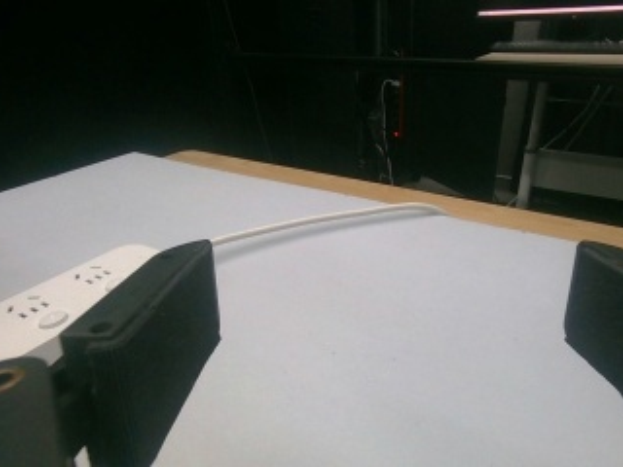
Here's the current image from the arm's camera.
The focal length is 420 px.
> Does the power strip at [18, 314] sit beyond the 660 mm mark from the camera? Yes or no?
no
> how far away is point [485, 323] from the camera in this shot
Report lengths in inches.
11.0
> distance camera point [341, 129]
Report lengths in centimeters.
172.6
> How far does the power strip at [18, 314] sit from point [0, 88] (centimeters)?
72.9
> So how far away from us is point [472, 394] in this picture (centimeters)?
22.7
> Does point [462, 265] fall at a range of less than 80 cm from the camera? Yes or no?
yes
